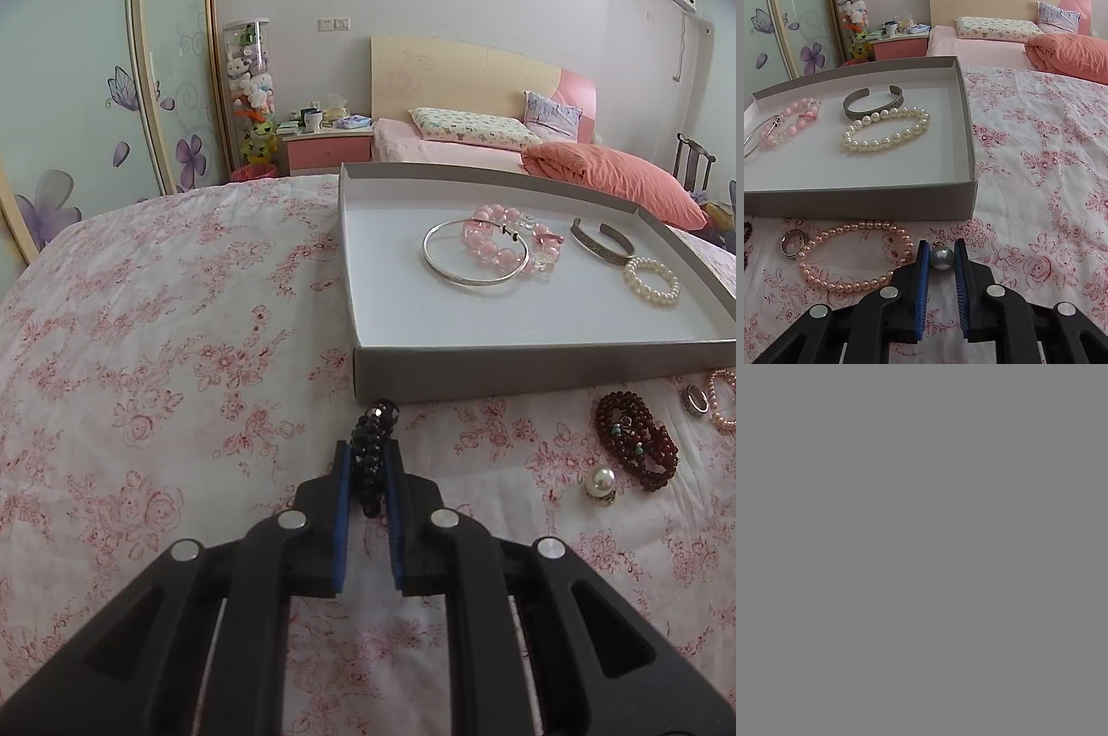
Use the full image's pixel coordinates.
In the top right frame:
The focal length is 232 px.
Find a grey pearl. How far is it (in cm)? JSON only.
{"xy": [941, 257], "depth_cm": 11.5}
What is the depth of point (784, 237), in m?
0.134
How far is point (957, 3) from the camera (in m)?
1.461
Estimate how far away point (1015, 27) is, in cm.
133.7
